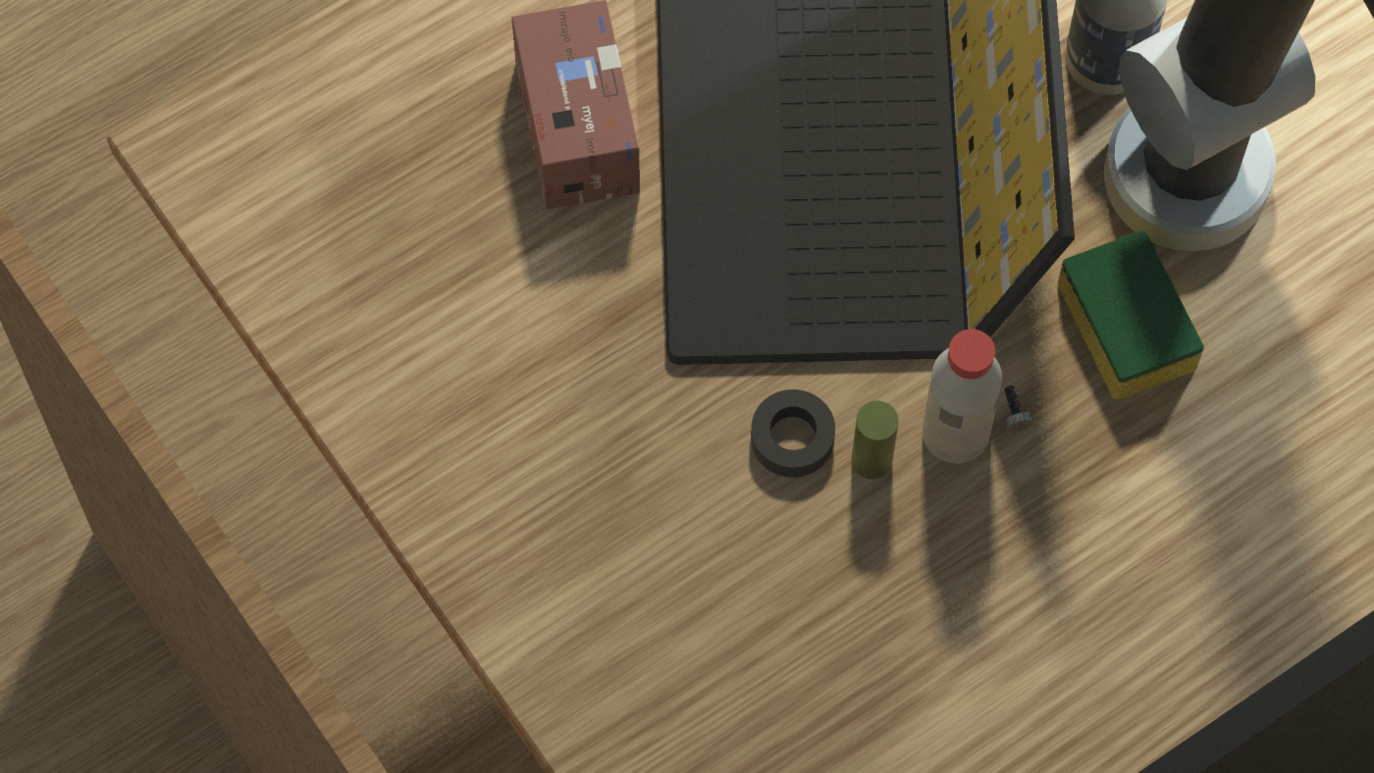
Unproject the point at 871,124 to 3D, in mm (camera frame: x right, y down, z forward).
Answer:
(131, -186, 2509)

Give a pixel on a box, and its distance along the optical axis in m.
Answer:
(576, 104), 2.449 m

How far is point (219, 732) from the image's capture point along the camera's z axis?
9.931 feet

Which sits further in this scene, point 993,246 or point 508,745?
point 508,745

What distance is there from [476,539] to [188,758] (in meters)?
0.71

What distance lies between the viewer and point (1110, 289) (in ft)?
7.97

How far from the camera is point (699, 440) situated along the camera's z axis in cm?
242.9

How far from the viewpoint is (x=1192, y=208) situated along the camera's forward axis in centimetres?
246.0

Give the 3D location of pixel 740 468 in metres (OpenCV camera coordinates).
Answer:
(0.037, 0.056, 2.421)

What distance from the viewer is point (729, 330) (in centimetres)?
244.8

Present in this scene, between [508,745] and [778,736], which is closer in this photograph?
[778,736]

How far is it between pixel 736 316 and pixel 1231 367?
1.130 feet

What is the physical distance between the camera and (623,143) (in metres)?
2.44

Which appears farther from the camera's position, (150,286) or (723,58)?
(150,286)

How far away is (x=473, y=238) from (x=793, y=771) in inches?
17.57

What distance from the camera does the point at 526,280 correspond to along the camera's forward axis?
2475mm

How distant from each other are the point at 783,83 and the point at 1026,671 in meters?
0.46

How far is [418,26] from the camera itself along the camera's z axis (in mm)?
2552
